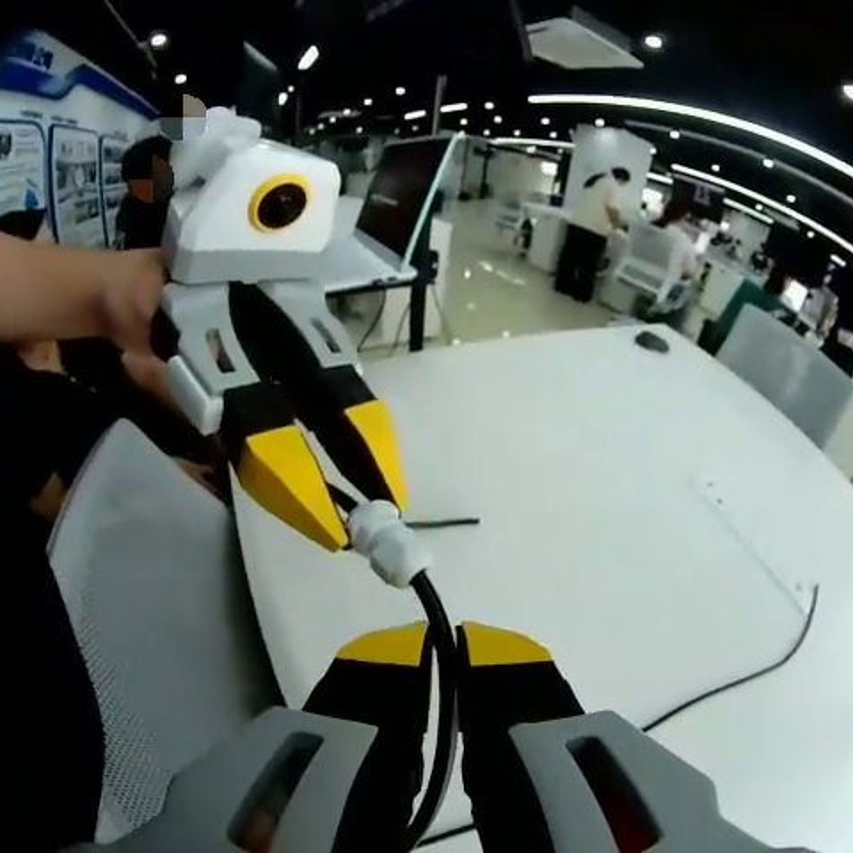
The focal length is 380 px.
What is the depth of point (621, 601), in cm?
32.8
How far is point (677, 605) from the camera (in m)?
0.321
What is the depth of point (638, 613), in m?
0.317
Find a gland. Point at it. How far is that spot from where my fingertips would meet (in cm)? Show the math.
Where the fingertips would meet: at (442, 614), depth ≈ 12.5 cm
Gland: at (384, 539), depth ≈ 11.4 cm
Forward = object depth - fingertip depth = 11.4 - 12.5 = -1.1 cm
Right of the fingertips ≈ -1.8 cm
Down from the fingertips ≈ -3.2 cm
Straight-line distance = sqrt(forward^2 + right^2 + down^2) = sqrt((-1.1)^2 + (-1.8)^2 + (-3.2)^2) = 3.8 cm
